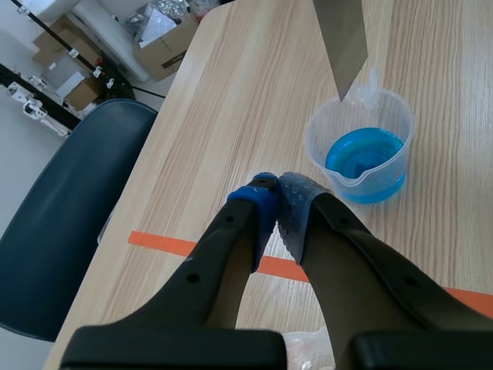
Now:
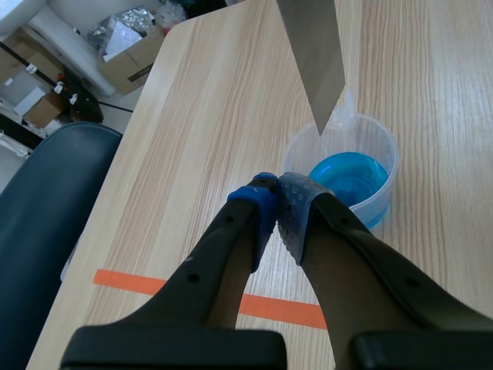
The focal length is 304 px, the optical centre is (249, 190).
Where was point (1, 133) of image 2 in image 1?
[45, 113]
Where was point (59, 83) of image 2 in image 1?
[98, 68]
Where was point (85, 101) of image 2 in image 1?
[120, 85]
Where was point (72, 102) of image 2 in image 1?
[109, 86]
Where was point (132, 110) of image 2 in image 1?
[164, 96]
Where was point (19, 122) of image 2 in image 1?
[61, 103]
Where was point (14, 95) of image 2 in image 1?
[56, 78]
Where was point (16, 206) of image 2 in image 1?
[63, 173]
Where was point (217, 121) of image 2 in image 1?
[247, 100]
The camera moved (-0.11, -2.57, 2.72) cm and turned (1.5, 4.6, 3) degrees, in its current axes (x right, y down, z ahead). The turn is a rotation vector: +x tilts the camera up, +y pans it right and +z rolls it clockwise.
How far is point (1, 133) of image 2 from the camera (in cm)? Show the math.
Match in image 1: (45, 113)
Lens distortion: small
With the camera's turn undone = (45, 113) rotated by (-1.5, -4.6, -3) degrees = (5, 129)
Parallax in x = 5 − 1 = 4 px, too small to triangulate
Depth by eye ≈ 140.4 cm
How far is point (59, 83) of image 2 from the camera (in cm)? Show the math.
Match in image 1: (98, 68)
Lens distortion: small
With the camera's turn undone = (98, 68) rotated by (-1.5, -4.6, -3) degrees = (62, 81)
Parallax in x = 62 − 59 = 3 px, too small to triangulate
Depth by eye ≈ 159.3 cm
